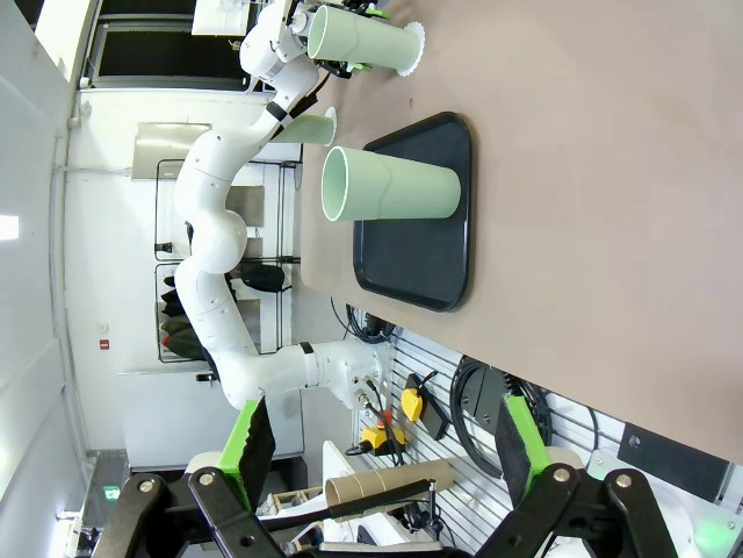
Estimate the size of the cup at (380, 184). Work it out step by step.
Actual size ≈ 17.4 cm
Opposite edges: (320, 184), (460, 184)
Size in pixels = 460 - 320 = 140 px
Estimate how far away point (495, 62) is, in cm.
43.5
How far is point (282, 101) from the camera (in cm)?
78.8
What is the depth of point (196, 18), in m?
2.44
